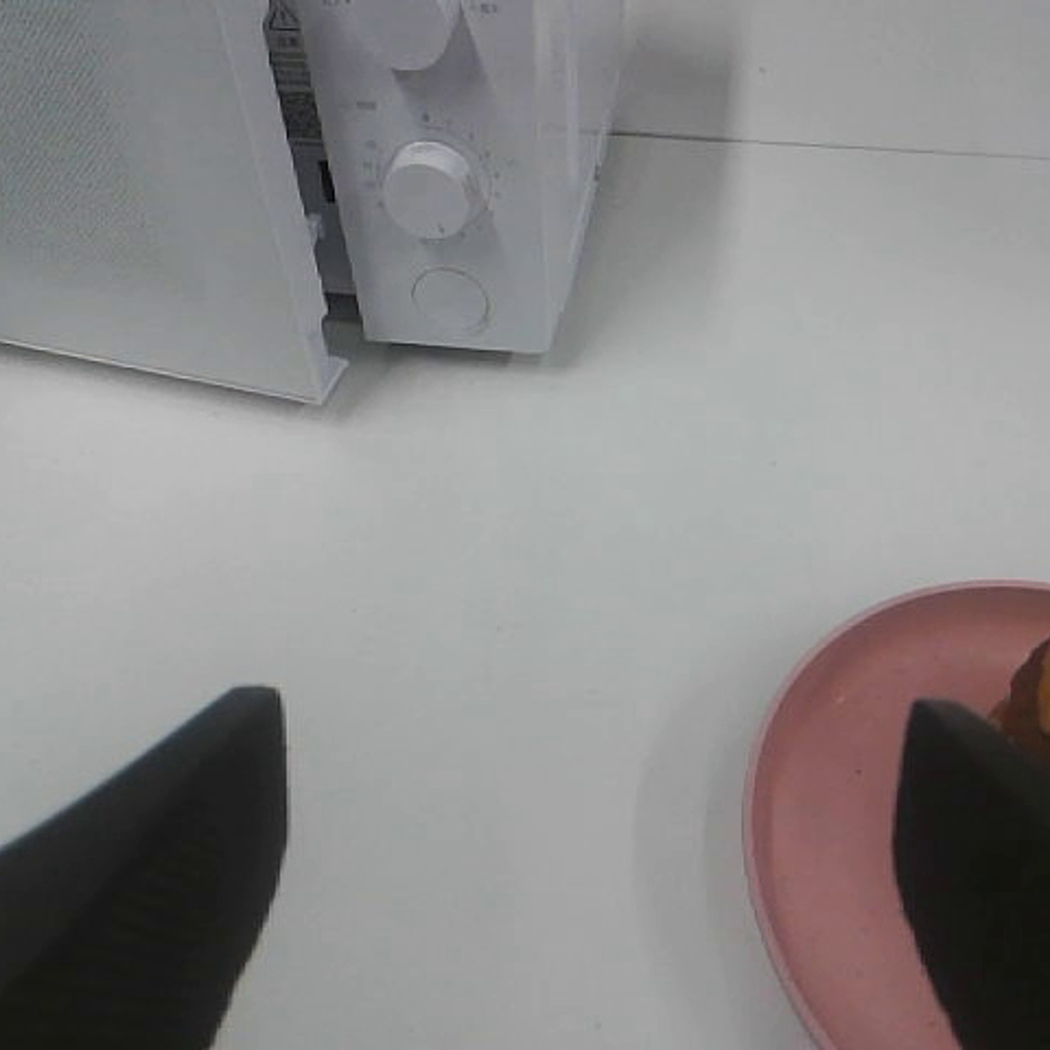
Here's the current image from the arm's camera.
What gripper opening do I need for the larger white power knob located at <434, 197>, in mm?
The real-world width of the larger white power knob located at <434, 197> is close to 39mm.
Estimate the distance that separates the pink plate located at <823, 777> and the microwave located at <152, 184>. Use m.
The pink plate located at <823, 777> and the microwave located at <152, 184> sit about 0.336m from each other.
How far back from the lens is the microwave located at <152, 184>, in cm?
The microwave located at <152, 184> has a depth from the camera of 43.0cm.
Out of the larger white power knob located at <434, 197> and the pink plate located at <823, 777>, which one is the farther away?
Of the pair the larger white power knob located at <434, 197> and the pink plate located at <823, 777>, the one farther out is the larger white power knob.
